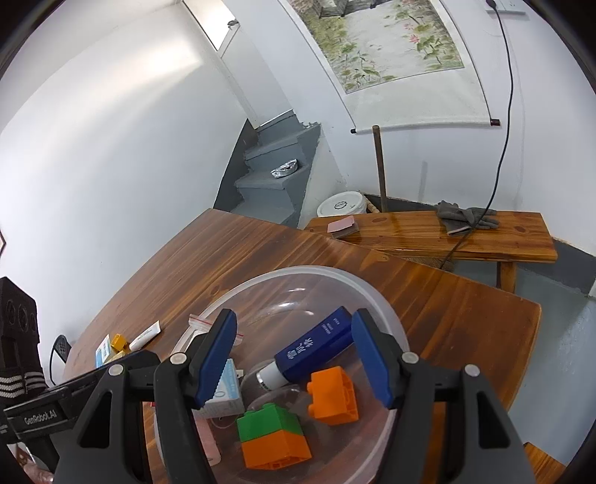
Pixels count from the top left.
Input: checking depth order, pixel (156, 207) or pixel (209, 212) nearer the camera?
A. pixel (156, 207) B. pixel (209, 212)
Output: B
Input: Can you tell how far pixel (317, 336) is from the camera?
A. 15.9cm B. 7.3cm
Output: A
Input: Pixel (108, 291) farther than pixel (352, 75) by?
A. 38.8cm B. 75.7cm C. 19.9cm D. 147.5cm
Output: B
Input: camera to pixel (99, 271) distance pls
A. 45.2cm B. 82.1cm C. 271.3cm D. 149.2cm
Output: D
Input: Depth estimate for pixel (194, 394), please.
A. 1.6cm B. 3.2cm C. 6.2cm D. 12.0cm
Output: C
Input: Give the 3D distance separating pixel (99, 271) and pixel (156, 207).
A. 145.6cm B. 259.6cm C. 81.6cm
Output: C
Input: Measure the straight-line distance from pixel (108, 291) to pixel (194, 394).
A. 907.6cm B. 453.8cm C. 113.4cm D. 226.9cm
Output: D
